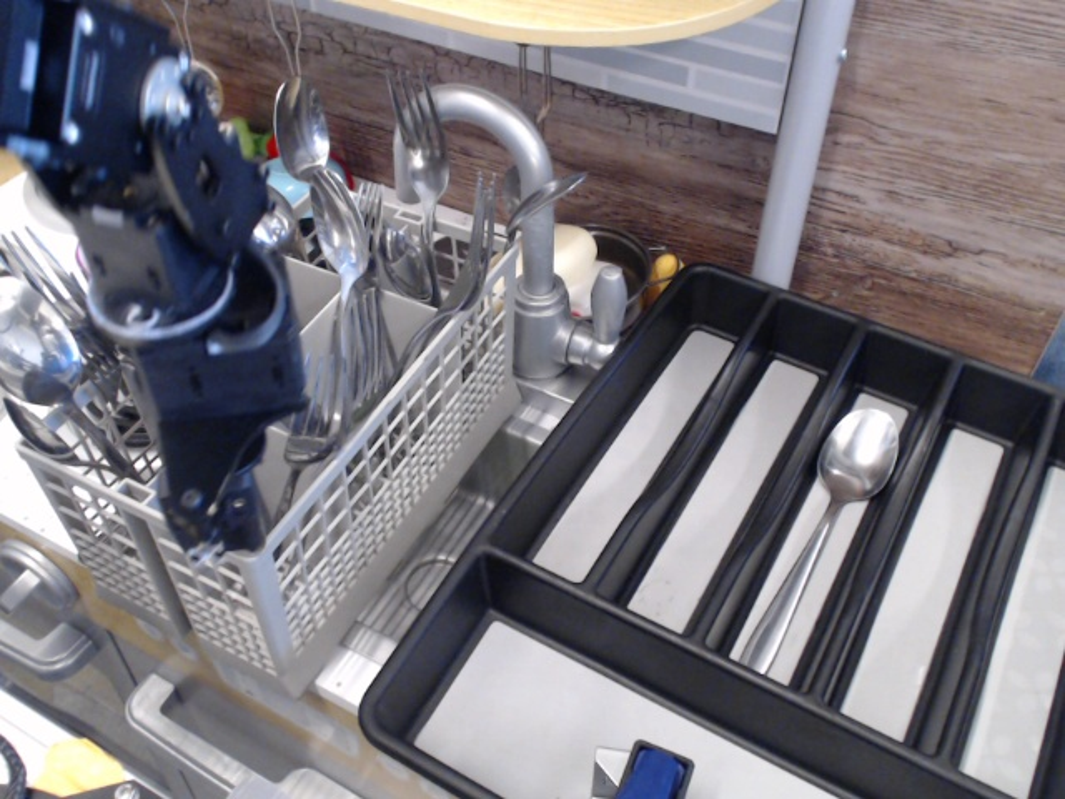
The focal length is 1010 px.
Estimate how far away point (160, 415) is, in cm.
31.5
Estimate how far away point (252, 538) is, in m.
0.345
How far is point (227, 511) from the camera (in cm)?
32.7
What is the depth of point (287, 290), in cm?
30.0
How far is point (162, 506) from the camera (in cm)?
31.9
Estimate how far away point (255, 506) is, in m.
0.332
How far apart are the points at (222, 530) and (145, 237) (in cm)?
10.0
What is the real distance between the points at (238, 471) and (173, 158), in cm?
11.4
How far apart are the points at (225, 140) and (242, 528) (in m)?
0.143
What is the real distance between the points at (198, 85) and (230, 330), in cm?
7.3
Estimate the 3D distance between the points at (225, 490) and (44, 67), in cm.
14.8
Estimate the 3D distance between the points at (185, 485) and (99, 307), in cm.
5.7
